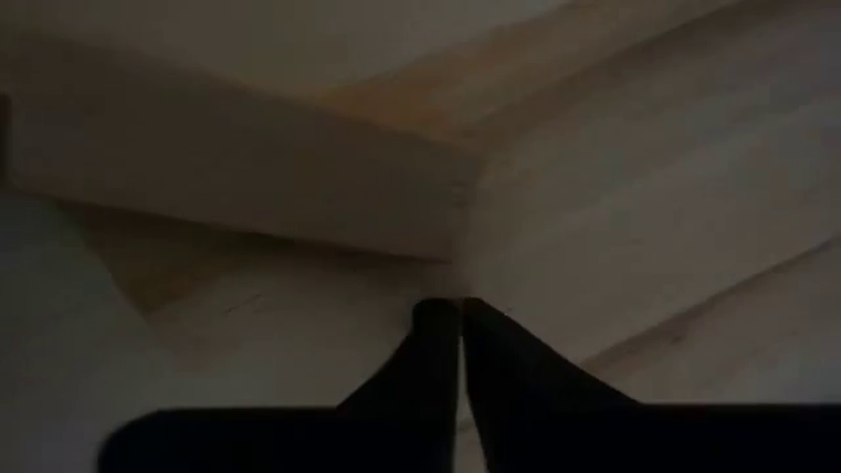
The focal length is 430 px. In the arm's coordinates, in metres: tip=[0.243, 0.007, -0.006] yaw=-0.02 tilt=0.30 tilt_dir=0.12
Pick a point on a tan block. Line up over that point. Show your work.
Tan block: pixel (237, 166)
Going straight down, the gripper lands at: (461, 312)
Error right in the picture: about -0.048 m
Error up in the picture: about 0.041 m
Picture right, in the arm's axes = (cos(yaw), sin(yaw)) = (cos(-0.02), sin(-0.02)) = (1.000, -0.020)
Picture up, in the arm's axes = (-sin(yaw), cos(yaw)) = (0.020, 1.000)
Move = error right * picture right + error up * picture up = -0.048 * (1.000, -0.020) + 0.041 * (0.020, 1.000) = (-0.047, 0.042) m
Target = tip + move = (0.243, 0.007) + (-0.047, 0.042) = (0.196, 0.049) m
Distance to move = sqrt((-0.047)^2 + 0.042^2) = 0.063 m
Lined up before moving (within 0.02 m)? 0.063 >= 0.02, so no
